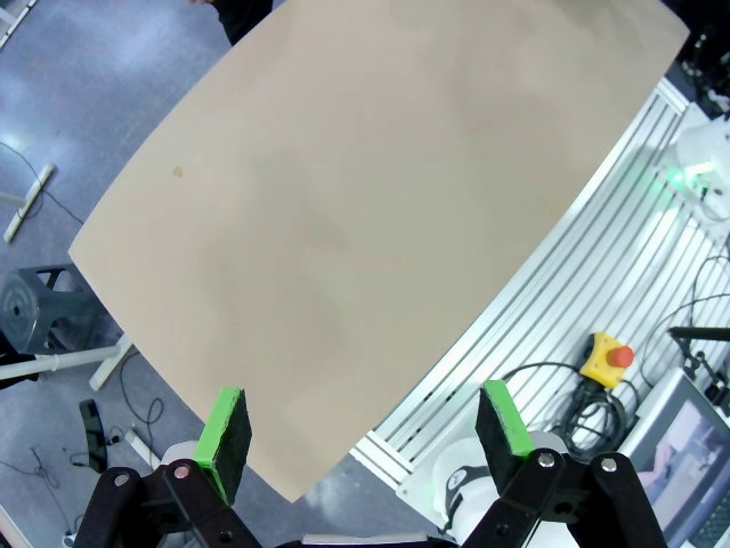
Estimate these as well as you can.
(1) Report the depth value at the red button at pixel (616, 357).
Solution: 0.60 meters
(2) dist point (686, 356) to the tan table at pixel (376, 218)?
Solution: 0.69 meters
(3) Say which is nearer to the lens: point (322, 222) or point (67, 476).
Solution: point (322, 222)
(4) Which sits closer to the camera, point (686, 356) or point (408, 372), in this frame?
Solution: point (408, 372)
